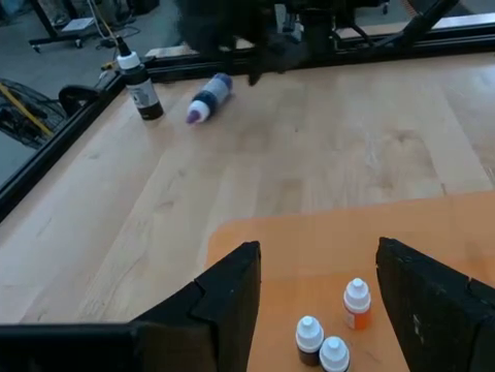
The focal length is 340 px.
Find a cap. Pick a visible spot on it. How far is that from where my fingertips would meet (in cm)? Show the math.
Where the fingertips would meet: at (316, 248), depth ≈ 11.0 cm
Cap: at (334, 352), depth ≈ 19.3 cm
Forward = object depth − fingertip depth = 19.3 − 11.0 = 8.3 cm
Right of the fingertips ≈ 1.9 cm
Down from the fingertips ≈ 7.6 cm
Distance = √(forward² + right² + down²) = √(8.3² + 1.9² + 7.6²) = 11.4 cm
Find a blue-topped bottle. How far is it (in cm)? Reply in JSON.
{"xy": [210, 98], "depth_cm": 49.2}
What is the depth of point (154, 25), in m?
3.882
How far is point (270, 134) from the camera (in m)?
0.441
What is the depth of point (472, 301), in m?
0.064
